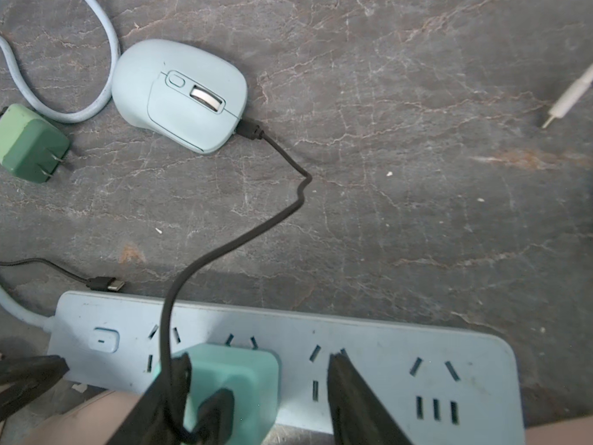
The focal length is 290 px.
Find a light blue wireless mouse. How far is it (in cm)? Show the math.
Pixel: (179, 93)
Opposite edges: (115, 65), (241, 119)
Size in pixels = sqrt((241 - 115)^2 + (119 - 65)^2) = 137 px
Actual size: about 9.2 cm
Depth = focal length * actual size / size in pixels = 290 * 9.2 / 137 = 19.5 cm
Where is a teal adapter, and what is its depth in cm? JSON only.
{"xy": [256, 386], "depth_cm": 9.7}
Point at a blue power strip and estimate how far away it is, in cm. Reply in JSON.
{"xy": [390, 350], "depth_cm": 12.7}
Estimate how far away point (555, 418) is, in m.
0.130
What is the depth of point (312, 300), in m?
0.165
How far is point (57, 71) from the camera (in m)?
0.257
